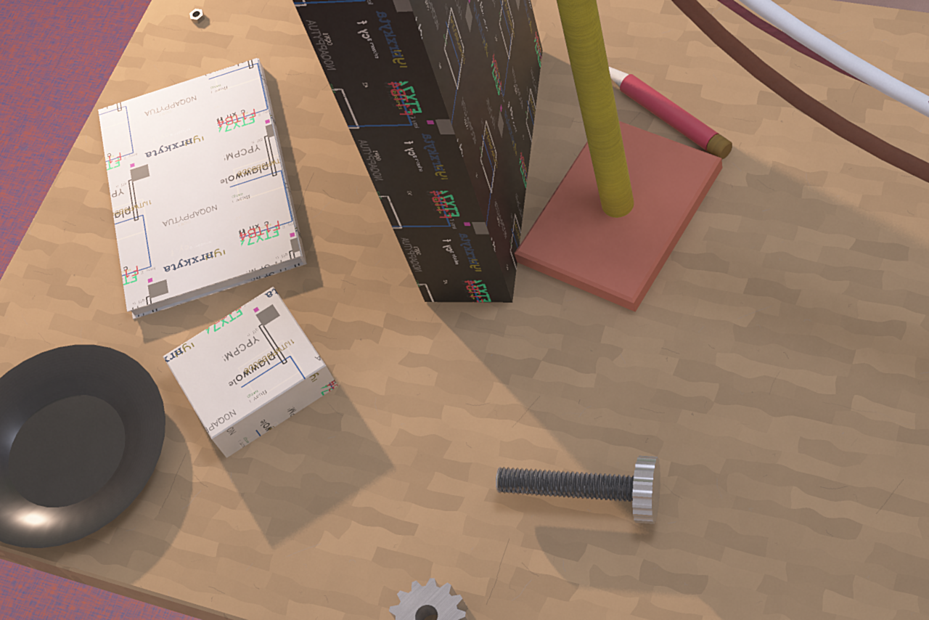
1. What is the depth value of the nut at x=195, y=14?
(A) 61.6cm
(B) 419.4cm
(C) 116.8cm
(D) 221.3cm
C
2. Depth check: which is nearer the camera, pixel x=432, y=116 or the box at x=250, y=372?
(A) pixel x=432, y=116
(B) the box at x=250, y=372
A
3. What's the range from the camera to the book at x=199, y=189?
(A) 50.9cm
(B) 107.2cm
B
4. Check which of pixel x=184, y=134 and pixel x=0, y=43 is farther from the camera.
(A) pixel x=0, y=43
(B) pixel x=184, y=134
A
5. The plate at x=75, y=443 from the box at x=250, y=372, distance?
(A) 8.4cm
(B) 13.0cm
B
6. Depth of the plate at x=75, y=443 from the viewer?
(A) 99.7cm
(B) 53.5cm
A
